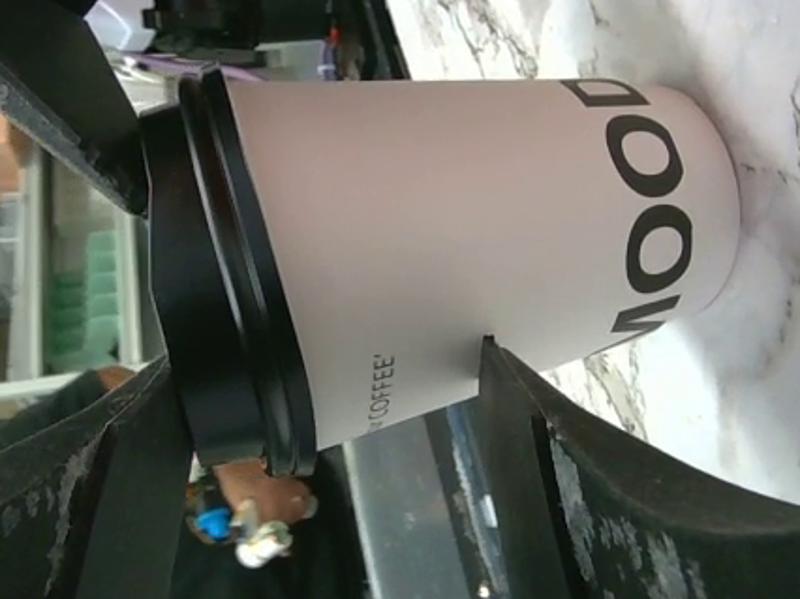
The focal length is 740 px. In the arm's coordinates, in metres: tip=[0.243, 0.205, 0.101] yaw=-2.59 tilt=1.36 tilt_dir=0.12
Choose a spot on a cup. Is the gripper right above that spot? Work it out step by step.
Cup: at (372, 228)
Going straight down, the gripper lands at: (584, 332)
Offset right in the picture: about 0.004 m
Offset up in the picture: about 0.032 m
Picture right, in the arm's axes = (cos(yaw), sin(yaw)) = (cos(-2.59), sin(-2.59)) = (-0.852, -0.524)
Picture up, in the arm's axes = (-sin(yaw), cos(yaw)) = (0.524, -0.852)
Move = offset right * picture right + offset up * picture up = 0.004 * (-0.852, -0.524) + 0.032 * (0.524, -0.852) = (0.013, -0.029) m
Goal = tip + move = (0.243, 0.205) + (0.013, -0.029) = (0.256, 0.176) m
Distance to move = sqrt(0.013^2 + (-0.029)^2) = 0.032 m
Lined up (within 0.02 m)? 0.032 >= 0.02, so no
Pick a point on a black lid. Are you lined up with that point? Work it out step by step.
Black lid: at (213, 273)
Going straight down, the gripper lands at: (584, 332)
Offset right in the picture: about 0.007 m, ignoring height (the point only appears left of the landing spot because of the viewpoint)
Offset up in the picture: about 0.026 m
Picture right, in the arm's axes = (cos(yaw), sin(yaw)) = (cos(-2.59), sin(-2.59)) = (-0.852, -0.524)
Picture up, in the arm's axes = (-sin(yaw), cos(yaw)) = (0.524, -0.852)
Move = offset right * picture right + offset up * picture up = 0.007 * (-0.852, -0.524) + 0.026 * (0.524, -0.852) = (0.008, -0.026) m
Goal = tip + move = (0.243, 0.205) + (0.008, -0.026) = (0.251, 0.179) m
Distance to move = sqrt(0.008^2 + (-0.026)^2) = 0.027 m
Lined up (within 0.02 m)? 0.027 >= 0.02, so no
